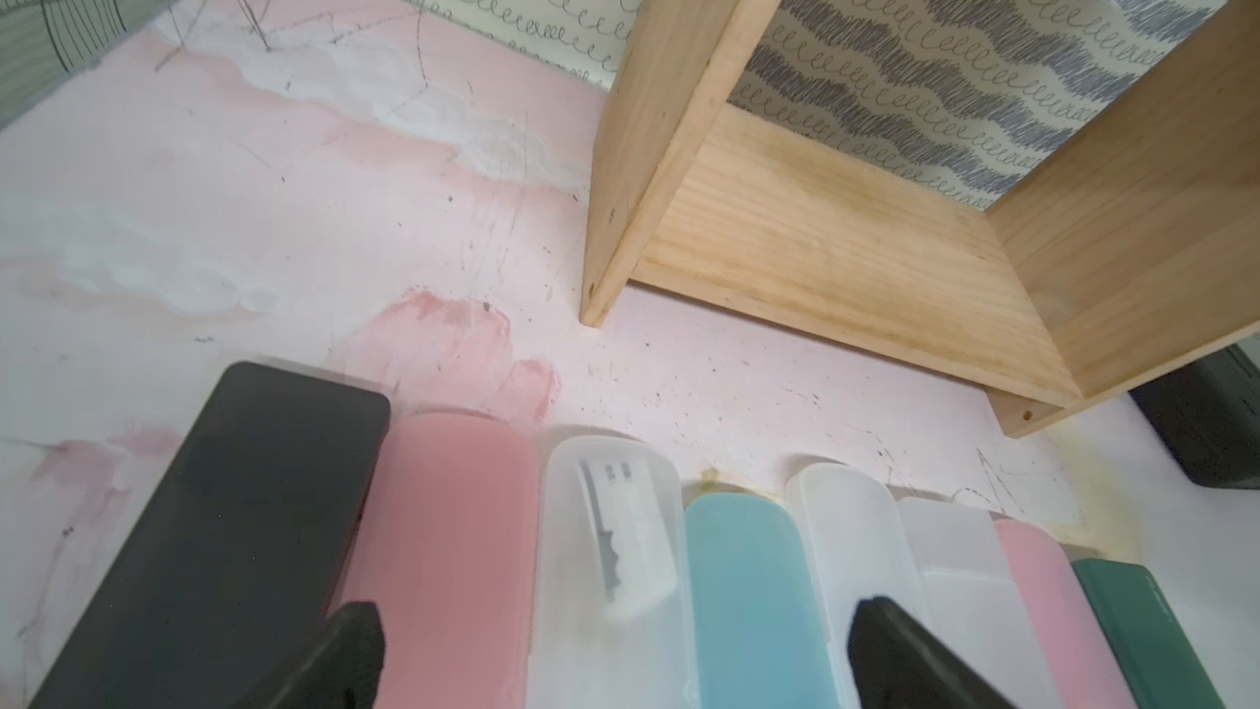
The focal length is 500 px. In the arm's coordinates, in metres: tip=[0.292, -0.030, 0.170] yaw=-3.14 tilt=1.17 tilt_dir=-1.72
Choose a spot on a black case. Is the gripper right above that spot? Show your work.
Black case: at (197, 574)
Going straight down, the gripper lands at: (501, 702)
Gap right in the image: about -0.113 m
Gap up in the image: about 0.031 m
Image right, in the arm's axes = (cos(yaw), sin(yaw)) = (cos(-3.14), sin(-3.14)) = (-1.000, -0.002)
Image up, in the arm's axes = (-sin(yaw), cos(yaw)) = (0.002, -1.000)
Move = gap right * image right + gap up * image up = -0.113 * (-1.000, -0.002) + 0.031 * (0.002, -1.000) = (0.113, -0.031) m
New position = tip + move = (0.292, -0.030) + (0.113, -0.031) = (0.405, -0.061) m
Length of the move = sqrt(0.113^2 + (-0.031)^2) = 0.117 m
Lined up (within 0.02 m)? 0.117 >= 0.02, so no
